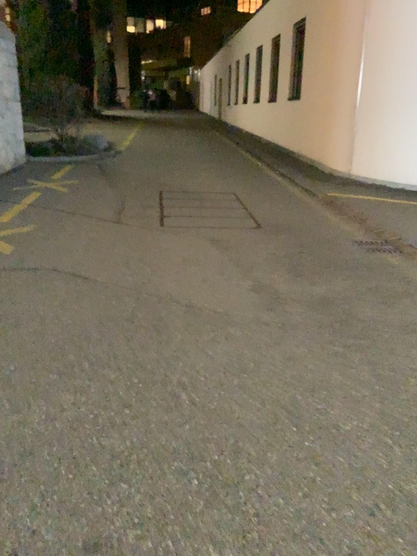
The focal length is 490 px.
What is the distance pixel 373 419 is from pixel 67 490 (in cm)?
141

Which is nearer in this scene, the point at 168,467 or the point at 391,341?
the point at 168,467

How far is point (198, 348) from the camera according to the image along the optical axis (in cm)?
291

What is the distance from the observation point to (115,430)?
2174 millimetres

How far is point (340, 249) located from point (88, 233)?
2.55 metres

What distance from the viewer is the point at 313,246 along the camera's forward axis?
5.00 meters

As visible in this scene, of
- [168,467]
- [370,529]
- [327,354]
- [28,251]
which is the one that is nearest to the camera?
[370,529]

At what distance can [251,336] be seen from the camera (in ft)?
10.1

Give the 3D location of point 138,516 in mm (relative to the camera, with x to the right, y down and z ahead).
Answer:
(-247, 841, 1745)

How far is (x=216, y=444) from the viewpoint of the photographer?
6.96ft

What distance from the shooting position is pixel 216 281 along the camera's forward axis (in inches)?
156

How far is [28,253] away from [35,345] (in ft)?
5.57

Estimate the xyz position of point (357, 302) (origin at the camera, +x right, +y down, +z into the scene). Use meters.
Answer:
(1.11, 0.18, 3.68)

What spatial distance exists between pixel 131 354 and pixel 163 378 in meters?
0.30

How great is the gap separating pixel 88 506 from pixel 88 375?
0.89 metres

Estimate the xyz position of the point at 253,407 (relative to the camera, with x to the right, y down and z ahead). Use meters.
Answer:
(0.22, 0.63, 2.39)

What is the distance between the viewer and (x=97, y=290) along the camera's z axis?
363cm

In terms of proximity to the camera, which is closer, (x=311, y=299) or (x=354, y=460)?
(x=354, y=460)

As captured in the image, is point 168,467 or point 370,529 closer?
point 370,529

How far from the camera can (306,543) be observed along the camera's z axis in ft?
5.51

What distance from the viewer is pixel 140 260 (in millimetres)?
4315

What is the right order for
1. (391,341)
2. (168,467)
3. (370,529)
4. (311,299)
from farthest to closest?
(311,299), (391,341), (168,467), (370,529)

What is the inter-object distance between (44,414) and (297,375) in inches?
51.5
